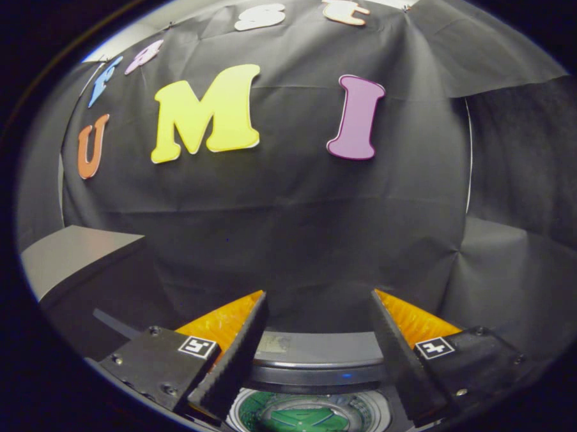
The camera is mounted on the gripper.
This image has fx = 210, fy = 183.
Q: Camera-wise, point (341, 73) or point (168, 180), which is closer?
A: point (341, 73)
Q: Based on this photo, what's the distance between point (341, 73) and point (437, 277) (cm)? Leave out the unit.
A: 77.5
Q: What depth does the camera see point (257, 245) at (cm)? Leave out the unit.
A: 64.5
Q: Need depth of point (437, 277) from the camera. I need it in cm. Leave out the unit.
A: 50.2
